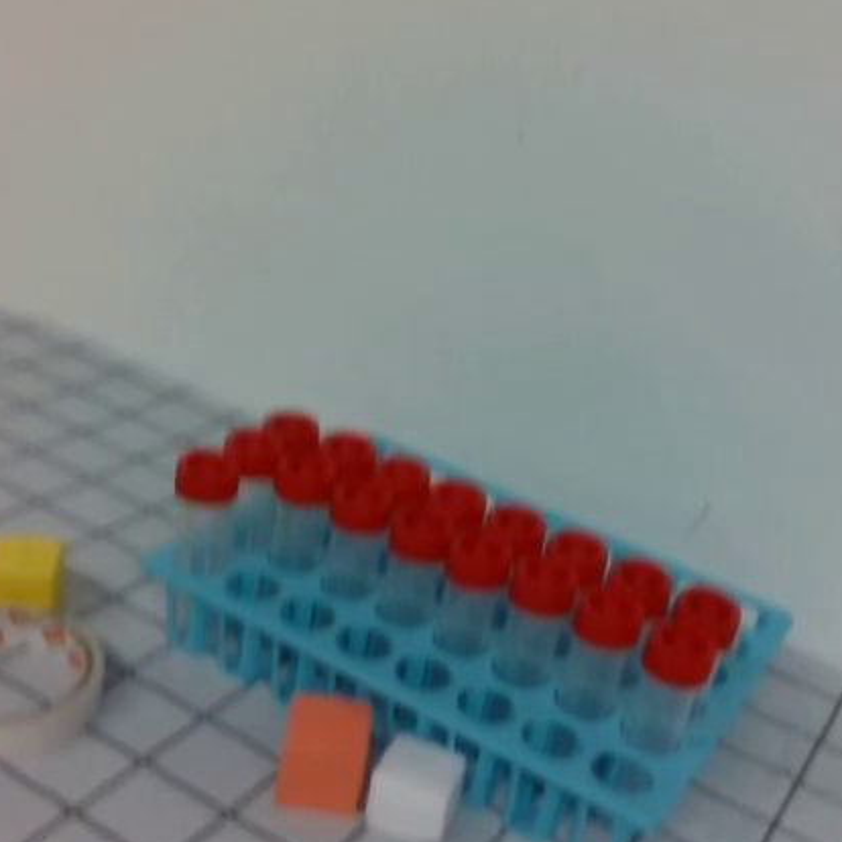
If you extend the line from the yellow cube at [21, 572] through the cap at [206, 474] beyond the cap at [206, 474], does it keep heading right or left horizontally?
Right.
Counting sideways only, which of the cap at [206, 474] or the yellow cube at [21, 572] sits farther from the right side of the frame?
The yellow cube.
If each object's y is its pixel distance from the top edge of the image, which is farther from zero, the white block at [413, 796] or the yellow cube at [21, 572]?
The white block.
